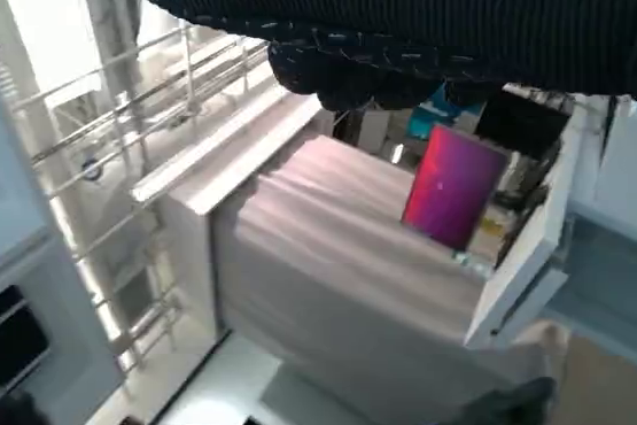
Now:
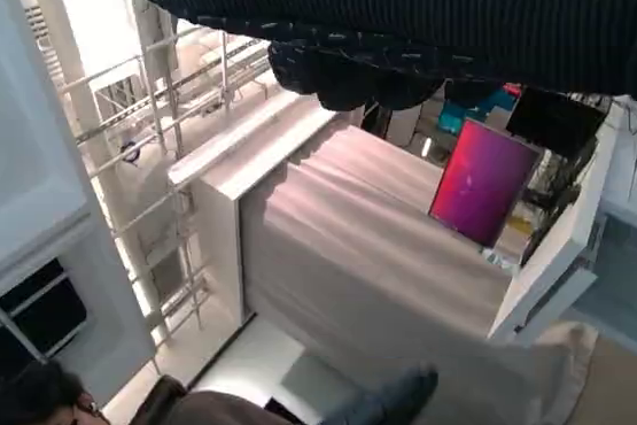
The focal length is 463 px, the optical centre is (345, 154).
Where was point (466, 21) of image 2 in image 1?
on the gripper
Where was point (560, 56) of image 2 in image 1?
on the gripper
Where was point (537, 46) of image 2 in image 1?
on the gripper
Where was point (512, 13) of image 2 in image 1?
on the gripper
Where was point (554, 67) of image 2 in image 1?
on the gripper
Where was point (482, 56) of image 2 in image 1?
on the gripper
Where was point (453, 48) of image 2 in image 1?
on the gripper
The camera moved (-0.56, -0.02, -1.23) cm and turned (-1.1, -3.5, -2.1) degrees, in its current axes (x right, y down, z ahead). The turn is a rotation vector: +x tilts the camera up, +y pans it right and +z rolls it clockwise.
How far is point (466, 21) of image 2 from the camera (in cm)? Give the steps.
In image 1: it moves with the camera, so can't triangulate
Estimated depth: about 6.4 cm
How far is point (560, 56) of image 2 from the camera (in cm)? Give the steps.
In image 1: it moves with the camera, so can't triangulate
Estimated depth: about 6.1 cm
